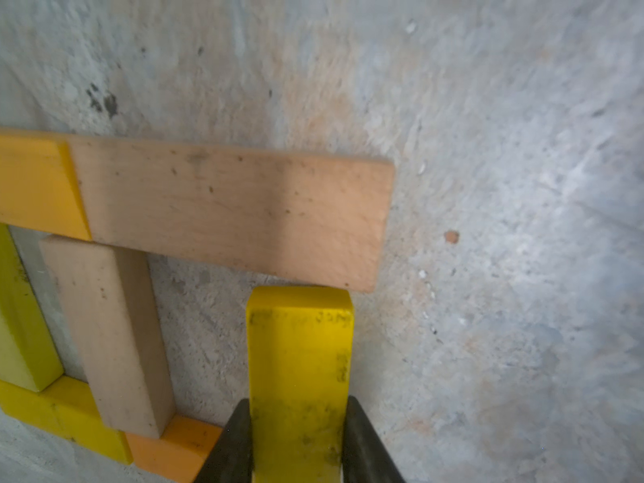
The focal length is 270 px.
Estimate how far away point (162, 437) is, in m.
0.122
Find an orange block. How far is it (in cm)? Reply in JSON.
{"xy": [172, 457], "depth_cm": 12.3}
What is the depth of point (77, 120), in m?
0.088
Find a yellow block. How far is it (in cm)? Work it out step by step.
Position in the image: (298, 319)
Edges: (249, 384), (348, 384)
Apparent span = 348 - 249 = 99 px
Real span ≈ 2.8 cm
Distance = focal length × real span / apparent span = 270 × 2.8 / 99 = 7.6 cm
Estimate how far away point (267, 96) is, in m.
0.071
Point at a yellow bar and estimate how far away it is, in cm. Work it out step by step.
Position in the image: (59, 409)
Edges: (53, 434), (75, 379)
Apparent span = √((75 - 53)² + (434 - 379)²) = 59 px
Real span ≈ 3.2 cm
Distance = focal length × real span / apparent span = 270 × 3.2 / 59 = 14.6 cm
